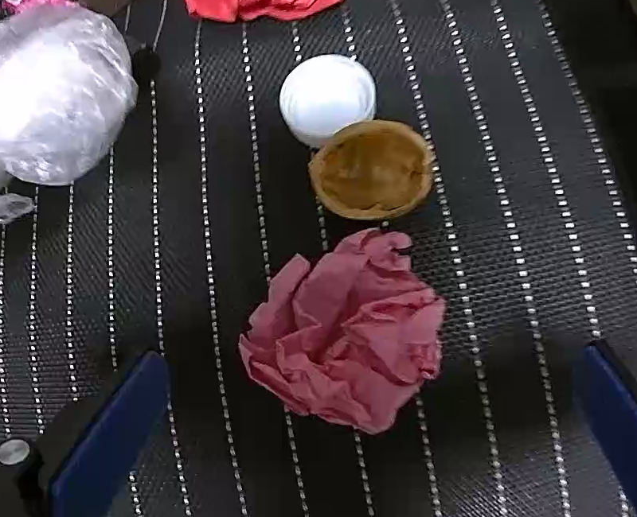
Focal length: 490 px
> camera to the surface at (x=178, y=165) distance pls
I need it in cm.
Around 17.5 centimetres
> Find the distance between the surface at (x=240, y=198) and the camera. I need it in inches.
Around 6.6 inches
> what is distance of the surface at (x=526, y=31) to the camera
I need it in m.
Around 0.164 metres
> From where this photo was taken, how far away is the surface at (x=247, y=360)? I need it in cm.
Around 12.3 centimetres
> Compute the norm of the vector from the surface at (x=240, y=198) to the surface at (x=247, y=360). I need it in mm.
Around 65 millimetres
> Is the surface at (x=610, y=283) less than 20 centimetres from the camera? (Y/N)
Y
